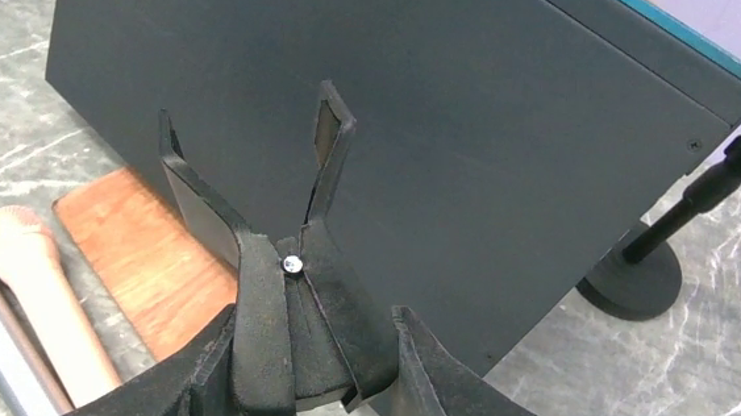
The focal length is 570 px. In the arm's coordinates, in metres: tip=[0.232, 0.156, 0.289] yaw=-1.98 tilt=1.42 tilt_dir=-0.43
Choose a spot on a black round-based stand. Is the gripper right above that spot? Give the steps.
Black round-based stand: pixel (282, 315)
Where the gripper would land: (321, 317)
Gap right in the image ≈ -0.010 m
Gap up in the image ≈ -0.009 m
Image right, in the arm's axes = (cos(yaw), sin(yaw)) = (cos(-1.98), sin(-1.98)) = (-0.398, -0.917)
Image up, in the arm's axes = (-sin(yaw), cos(yaw)) = (0.917, -0.398)
Move = gap right × image right + gap up × image up = -0.010 × (-0.398, -0.917) + (-0.009) × (0.917, -0.398) = (-0.004, 0.013) m
Goal = tip + move = (0.232, 0.156) + (-0.004, 0.013) = (0.228, 0.169) m
Length of the move = √((-0.004)² + 0.013²) = 0.014 m
Lined up (within 0.02 m)? 0.014 < 0.02, so yes
